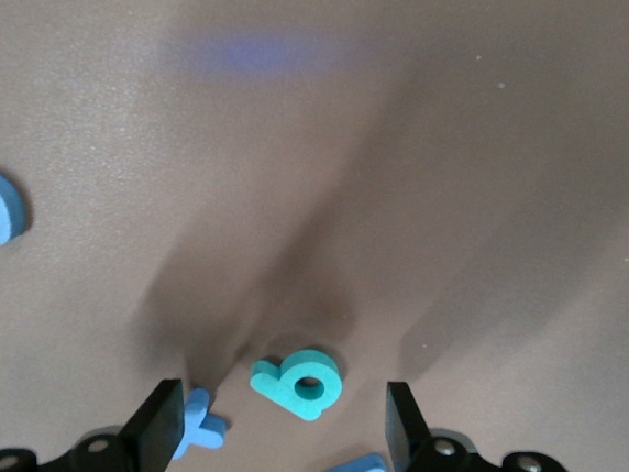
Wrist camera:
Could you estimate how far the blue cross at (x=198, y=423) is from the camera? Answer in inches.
approximately 6.3 in
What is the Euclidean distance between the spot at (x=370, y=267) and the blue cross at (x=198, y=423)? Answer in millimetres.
approximately 87 mm
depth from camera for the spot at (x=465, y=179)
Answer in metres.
approximately 0.143 m
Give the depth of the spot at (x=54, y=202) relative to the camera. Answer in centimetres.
approximately 13.4 cm
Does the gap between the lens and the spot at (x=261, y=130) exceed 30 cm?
no
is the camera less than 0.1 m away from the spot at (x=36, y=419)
no
